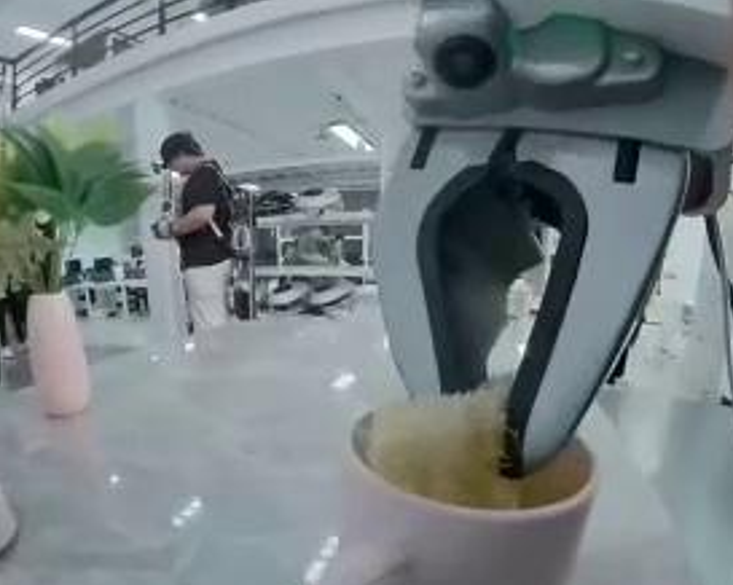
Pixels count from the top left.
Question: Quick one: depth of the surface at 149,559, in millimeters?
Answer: It's 161 mm away.

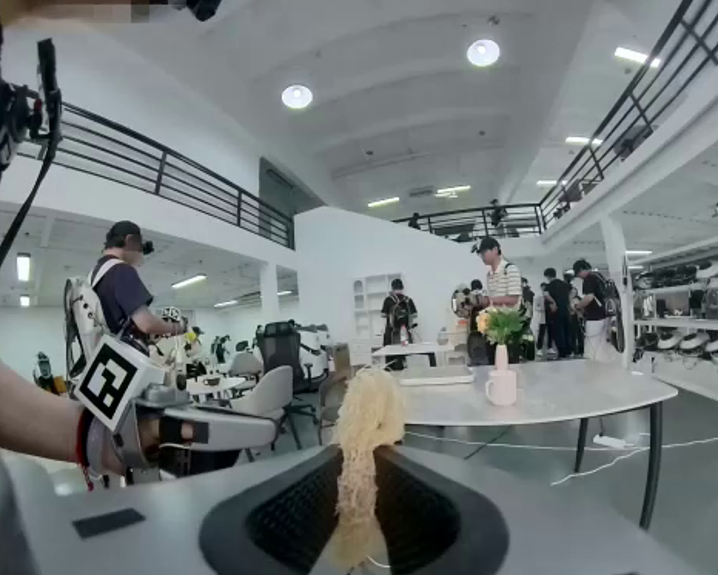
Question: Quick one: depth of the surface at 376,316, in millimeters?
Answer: It's 4221 mm away.

